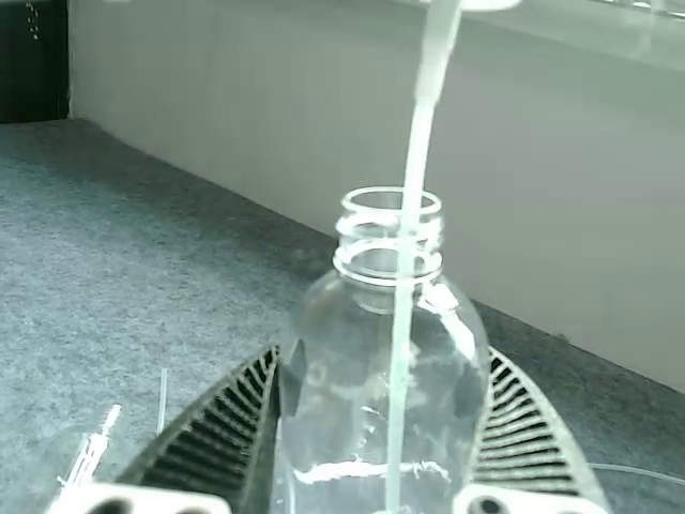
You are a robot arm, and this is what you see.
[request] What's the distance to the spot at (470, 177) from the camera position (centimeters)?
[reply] 46.1
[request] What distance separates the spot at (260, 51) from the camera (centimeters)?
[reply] 53.0
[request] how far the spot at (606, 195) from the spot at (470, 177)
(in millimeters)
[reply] 117
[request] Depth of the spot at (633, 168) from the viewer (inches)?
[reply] 15.6
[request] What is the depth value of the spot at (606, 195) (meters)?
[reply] 0.411
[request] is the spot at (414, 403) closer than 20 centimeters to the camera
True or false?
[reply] True.
